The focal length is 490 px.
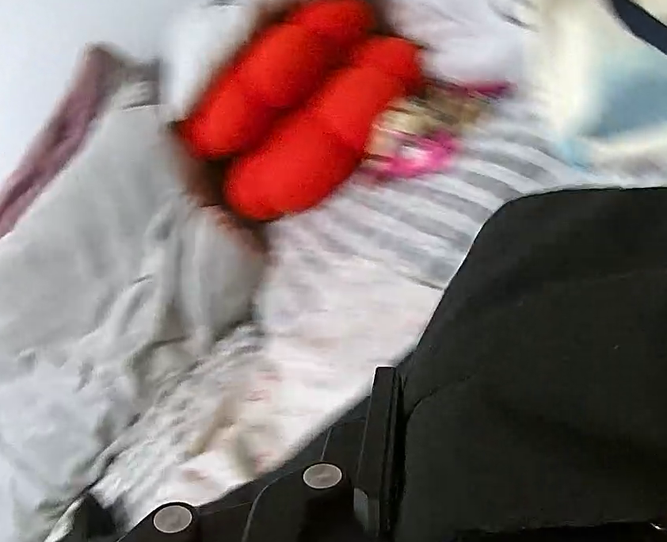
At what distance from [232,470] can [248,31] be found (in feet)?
1.883

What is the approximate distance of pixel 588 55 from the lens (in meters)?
0.341

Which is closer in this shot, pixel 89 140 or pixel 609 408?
pixel 609 408

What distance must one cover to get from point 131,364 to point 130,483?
173mm

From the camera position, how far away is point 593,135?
1.016 feet

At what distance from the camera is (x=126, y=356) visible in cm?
65.4

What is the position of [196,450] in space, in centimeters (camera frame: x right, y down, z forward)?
(-14.8, 18.4, 47.3)

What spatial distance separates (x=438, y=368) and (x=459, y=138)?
19.20 inches

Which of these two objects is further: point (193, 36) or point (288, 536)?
point (193, 36)

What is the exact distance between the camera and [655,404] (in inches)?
2.53

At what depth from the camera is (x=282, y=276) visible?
25.70 inches

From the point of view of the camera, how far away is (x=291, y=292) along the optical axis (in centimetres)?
58.8

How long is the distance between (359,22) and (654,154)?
1.706 ft

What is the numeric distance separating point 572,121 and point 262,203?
1.615 ft

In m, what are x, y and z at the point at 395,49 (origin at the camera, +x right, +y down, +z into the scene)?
(0.083, -0.327, 0.668)

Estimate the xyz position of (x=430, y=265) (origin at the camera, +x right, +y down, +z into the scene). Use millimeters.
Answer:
(85, -5, 426)

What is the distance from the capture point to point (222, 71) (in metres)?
0.672

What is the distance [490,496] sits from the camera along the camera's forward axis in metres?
0.064

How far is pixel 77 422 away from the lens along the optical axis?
0.650 metres

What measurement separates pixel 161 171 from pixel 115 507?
19.66 inches
